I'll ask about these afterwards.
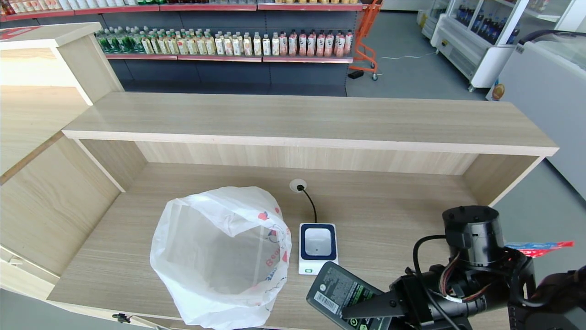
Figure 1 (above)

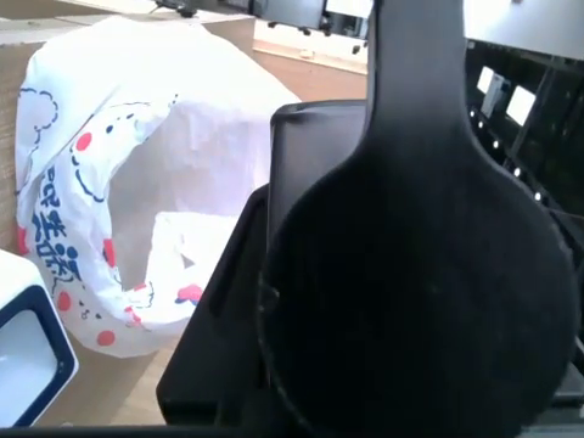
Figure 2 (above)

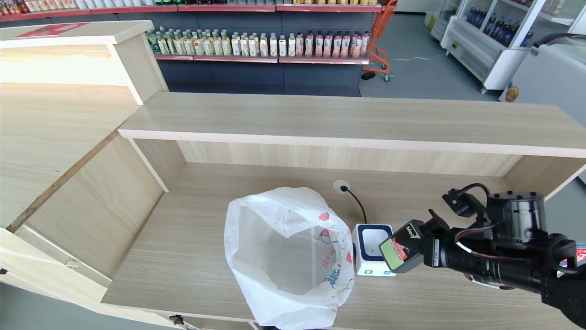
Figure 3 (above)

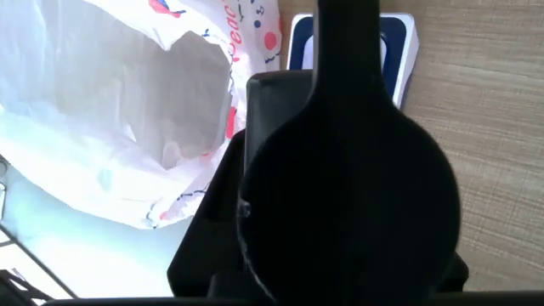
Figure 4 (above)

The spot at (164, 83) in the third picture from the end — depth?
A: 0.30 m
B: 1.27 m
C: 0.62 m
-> A: 0.30 m
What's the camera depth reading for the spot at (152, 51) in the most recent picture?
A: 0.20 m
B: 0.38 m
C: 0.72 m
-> B: 0.38 m
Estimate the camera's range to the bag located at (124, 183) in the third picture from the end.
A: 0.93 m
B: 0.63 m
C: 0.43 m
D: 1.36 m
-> C: 0.43 m
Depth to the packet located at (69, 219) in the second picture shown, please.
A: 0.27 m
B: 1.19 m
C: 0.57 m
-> A: 0.27 m
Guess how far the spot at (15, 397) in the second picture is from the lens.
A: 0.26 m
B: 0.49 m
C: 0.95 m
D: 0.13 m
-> A: 0.26 m
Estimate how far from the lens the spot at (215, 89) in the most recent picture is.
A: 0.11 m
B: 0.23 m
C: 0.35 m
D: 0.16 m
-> C: 0.35 m
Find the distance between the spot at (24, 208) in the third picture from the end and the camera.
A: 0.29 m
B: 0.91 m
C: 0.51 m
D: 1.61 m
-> A: 0.29 m
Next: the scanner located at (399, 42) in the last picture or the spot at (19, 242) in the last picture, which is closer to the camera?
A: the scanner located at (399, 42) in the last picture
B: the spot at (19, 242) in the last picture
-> A: the scanner located at (399, 42) in the last picture
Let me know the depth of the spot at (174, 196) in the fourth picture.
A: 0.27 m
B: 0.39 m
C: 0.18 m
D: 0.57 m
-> A: 0.27 m
